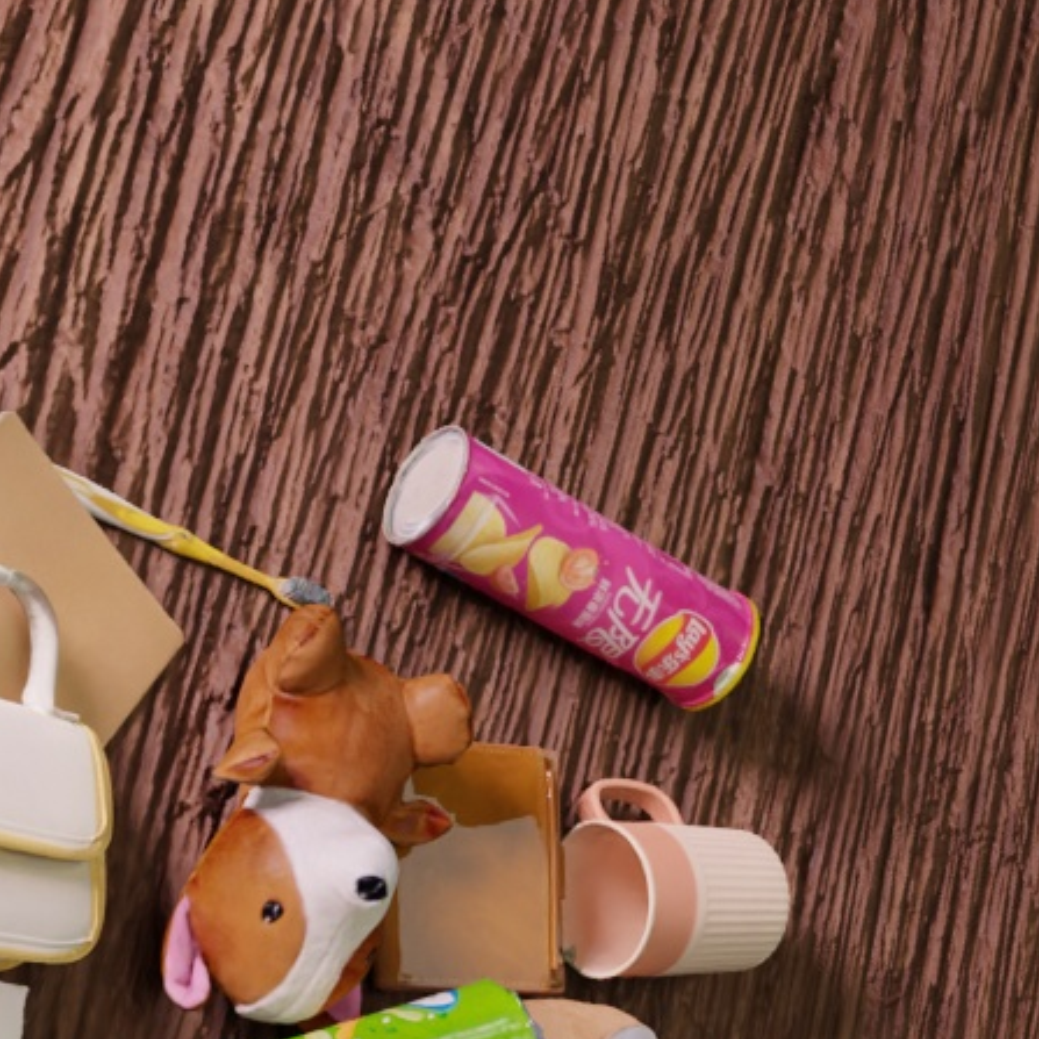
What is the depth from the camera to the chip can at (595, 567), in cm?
114.6
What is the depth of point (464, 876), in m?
1.079
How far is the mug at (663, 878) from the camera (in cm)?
115.0
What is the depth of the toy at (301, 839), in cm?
100.9
